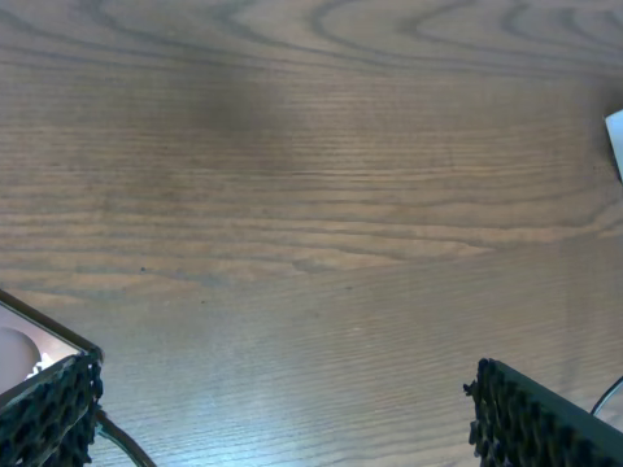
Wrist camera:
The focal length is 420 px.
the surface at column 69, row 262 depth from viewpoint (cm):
31.1
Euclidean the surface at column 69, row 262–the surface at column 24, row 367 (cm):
7.8
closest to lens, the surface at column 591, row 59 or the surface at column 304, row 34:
surface at column 304, row 34
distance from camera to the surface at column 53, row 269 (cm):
30.7
